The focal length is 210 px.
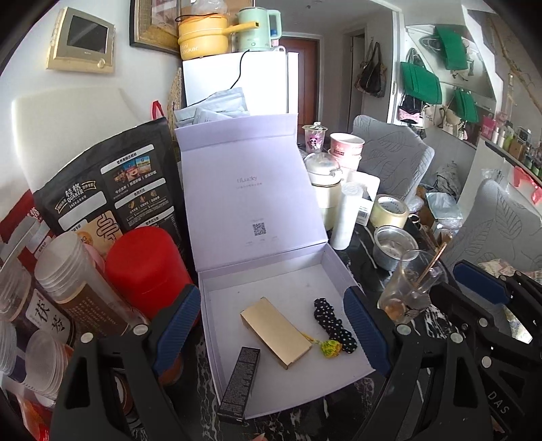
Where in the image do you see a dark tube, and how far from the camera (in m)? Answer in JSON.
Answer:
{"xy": [241, 380], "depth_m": 0.188}

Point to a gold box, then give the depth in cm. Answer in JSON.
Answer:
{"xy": [276, 331], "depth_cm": 24.8}

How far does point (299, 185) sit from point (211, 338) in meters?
0.29

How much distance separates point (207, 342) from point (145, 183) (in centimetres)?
23.5

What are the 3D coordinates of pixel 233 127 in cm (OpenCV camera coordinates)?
(-6.6, -18.3, 33.7)

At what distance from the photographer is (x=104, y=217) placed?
227 mm

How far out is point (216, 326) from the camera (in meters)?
0.29

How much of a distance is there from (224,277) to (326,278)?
0.18 m

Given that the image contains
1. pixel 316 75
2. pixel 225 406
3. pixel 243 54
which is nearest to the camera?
pixel 225 406

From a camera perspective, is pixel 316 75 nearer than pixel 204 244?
No

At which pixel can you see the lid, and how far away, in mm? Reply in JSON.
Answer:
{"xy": [244, 183], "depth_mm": 347}

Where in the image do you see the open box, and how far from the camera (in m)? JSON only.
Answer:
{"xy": [217, 326], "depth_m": 0.290}

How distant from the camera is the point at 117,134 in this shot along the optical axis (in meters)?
0.21

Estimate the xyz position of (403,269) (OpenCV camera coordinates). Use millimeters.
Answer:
(191, 56, 249)

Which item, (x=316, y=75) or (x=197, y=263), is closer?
(x=197, y=263)

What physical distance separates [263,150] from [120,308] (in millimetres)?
338

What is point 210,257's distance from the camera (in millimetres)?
310

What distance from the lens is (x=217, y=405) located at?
19.7cm

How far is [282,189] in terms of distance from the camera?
35.5 cm

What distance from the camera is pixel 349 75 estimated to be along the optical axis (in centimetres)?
221.7

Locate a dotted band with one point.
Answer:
(334, 326)

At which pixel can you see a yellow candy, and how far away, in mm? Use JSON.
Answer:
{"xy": [330, 349], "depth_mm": 238}

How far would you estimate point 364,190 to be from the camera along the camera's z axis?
0.43 metres
